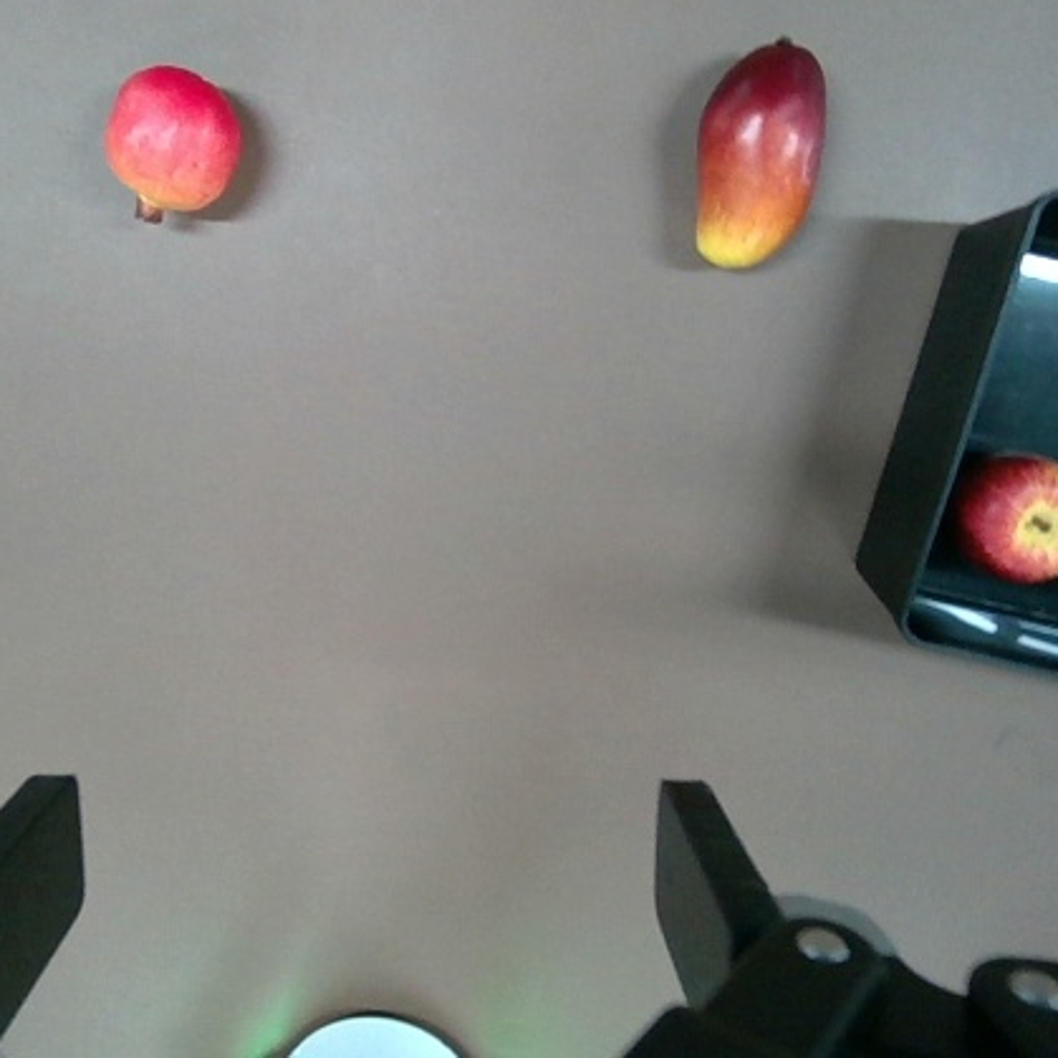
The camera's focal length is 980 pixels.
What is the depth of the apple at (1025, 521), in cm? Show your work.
Real size ≈ 7.1 cm
Edge pixels: (1025, 455), (1025, 582)
Size in pixels = 582 - 455 = 127 px
Distance = focal length * real size / size in pixels = 980 * 7.1 / 127 = 54.8 cm
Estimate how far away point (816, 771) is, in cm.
64.2
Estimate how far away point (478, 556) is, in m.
0.634
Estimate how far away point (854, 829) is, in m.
0.646
